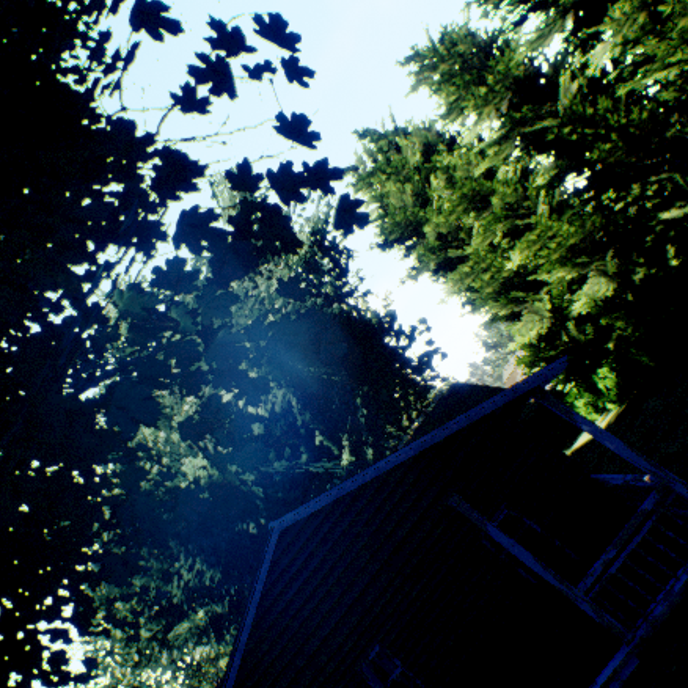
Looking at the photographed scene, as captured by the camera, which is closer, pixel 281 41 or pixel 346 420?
pixel 281 41

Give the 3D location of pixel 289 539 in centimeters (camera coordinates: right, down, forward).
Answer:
(-111, 390, 981)

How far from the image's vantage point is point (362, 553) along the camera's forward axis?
9489 millimetres

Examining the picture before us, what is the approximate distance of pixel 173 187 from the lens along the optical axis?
4.41m

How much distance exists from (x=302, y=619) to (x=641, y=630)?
5.66m

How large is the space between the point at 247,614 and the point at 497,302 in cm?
2128

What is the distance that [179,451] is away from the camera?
24.7 metres

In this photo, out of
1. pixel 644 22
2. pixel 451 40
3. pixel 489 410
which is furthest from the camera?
pixel 451 40

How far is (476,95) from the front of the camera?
16.7 metres

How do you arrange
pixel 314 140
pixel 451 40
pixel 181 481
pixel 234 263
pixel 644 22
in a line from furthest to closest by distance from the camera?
pixel 181 481
pixel 451 40
pixel 644 22
pixel 314 140
pixel 234 263

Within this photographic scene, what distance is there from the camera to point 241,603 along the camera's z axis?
28061 mm

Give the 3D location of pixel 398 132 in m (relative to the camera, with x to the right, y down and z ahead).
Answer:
(3.97, -16.30, 40.21)

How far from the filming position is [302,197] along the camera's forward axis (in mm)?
5041

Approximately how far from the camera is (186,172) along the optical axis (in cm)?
448

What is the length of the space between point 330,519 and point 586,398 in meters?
19.7

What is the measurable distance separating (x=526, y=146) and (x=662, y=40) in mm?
5928

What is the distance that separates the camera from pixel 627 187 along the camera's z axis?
1748 centimetres

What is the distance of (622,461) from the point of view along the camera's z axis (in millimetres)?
17347

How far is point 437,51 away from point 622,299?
11.7 meters

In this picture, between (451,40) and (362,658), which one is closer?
(362,658)

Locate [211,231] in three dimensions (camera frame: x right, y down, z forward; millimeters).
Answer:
(-1230, -1026, 4539)

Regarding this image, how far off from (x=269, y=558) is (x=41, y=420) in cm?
665

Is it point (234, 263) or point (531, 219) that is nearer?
point (234, 263)
